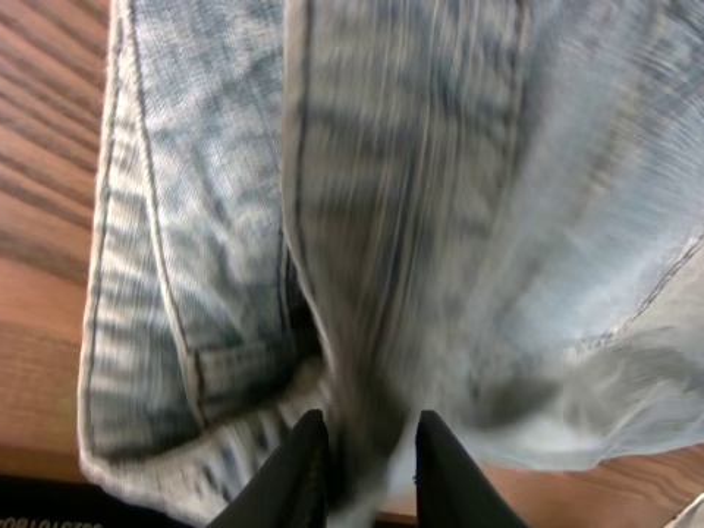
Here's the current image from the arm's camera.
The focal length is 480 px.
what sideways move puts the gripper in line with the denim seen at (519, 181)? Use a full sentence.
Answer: Centering the tool tip on the denim seen at (519, 181) calls for a sideways translation of 55 millimeters right.
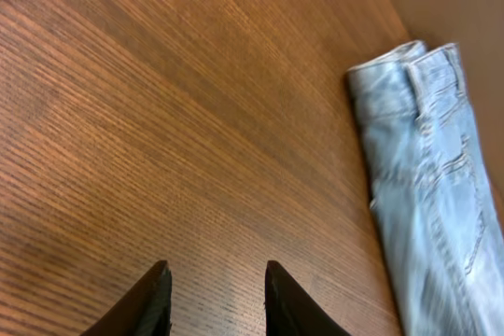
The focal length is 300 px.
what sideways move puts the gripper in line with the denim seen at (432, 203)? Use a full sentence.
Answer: Centering the tool tip on the denim seen at (432, 203) calls for a sideways translation of 151 millimeters right.
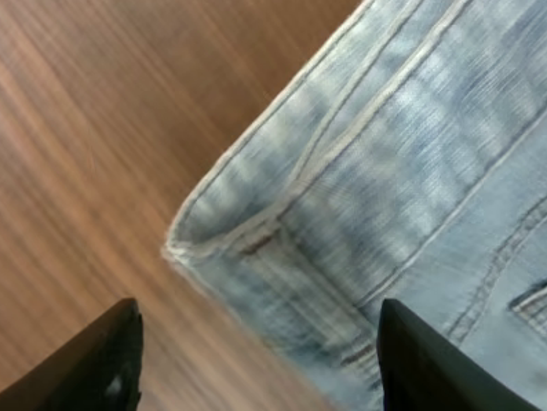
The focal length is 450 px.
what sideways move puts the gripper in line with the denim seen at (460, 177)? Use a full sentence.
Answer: Centering the tool tip on the denim seen at (460, 177) calls for a sideways translation of 67 millimeters right.
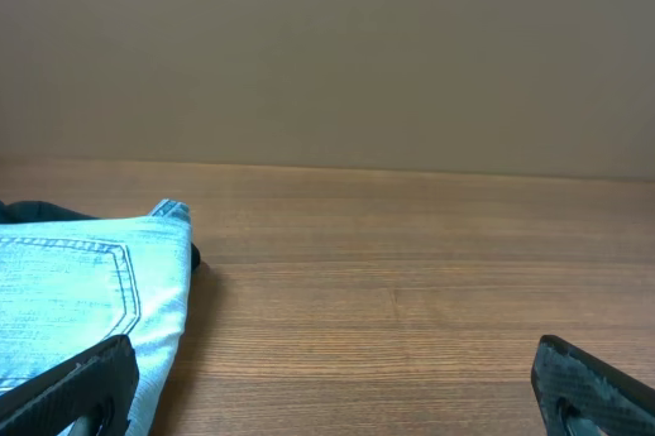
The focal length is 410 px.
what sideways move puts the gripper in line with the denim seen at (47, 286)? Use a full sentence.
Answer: Centering the tool tip on the denim seen at (47, 286) calls for a sideways translation of 198 millimeters left.
